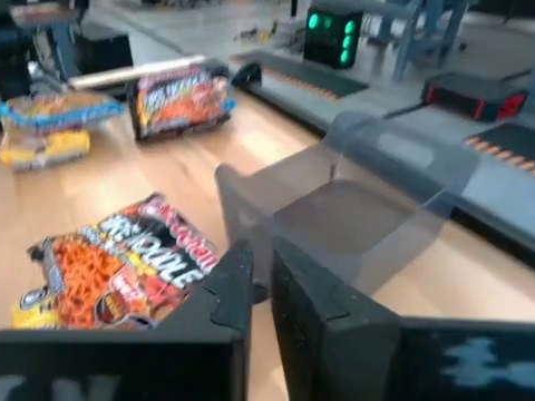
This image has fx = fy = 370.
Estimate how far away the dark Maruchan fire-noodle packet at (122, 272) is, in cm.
23.0
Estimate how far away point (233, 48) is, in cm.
387.4
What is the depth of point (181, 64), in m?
0.802
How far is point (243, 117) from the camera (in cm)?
57.4
